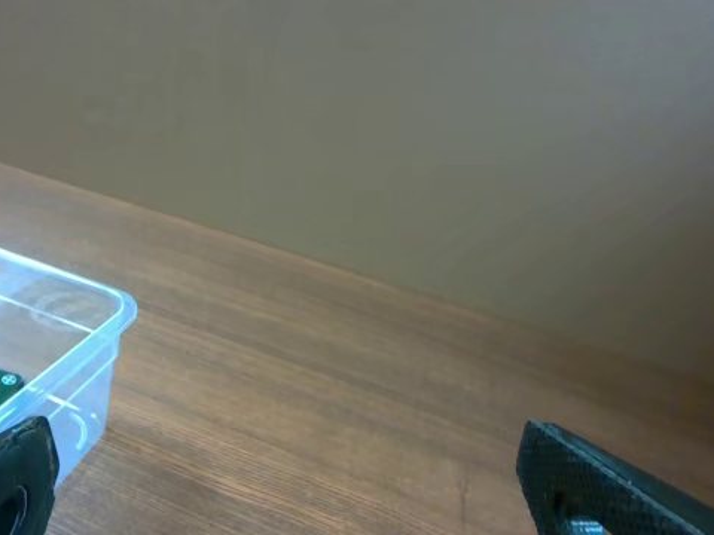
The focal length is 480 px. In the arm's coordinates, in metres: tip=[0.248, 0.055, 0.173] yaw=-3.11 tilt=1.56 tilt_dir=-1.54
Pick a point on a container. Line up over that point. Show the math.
Container: at (42, 318)
Going straight down, the gripper lands: below the image
Gap right in the image ≈ -0.148 m
Gap up in the image ≈ 0.206 m
Image right, in the arm's axes = (cos(yaw), sin(yaw)) = (cos(-3.11), sin(-3.11)) = (-1.000, -0.032)
Image up, in the arm's axes = (-sin(yaw), cos(yaw)) = (0.032, -1.000)
Move = gap right * image right + gap up * image up = -0.148 * (-1.000, -0.032) + 0.206 * (0.032, -1.000) = (0.155, -0.201) m
Target = tip + move = (0.248, 0.055) + (0.155, -0.201) = (0.403, -0.146) m
Length of the move = sqrt(0.155^2 + (-0.201)^2) = 0.254 m
Lined up already (within 0.02 m)? 0.254 >= 0.02, so no
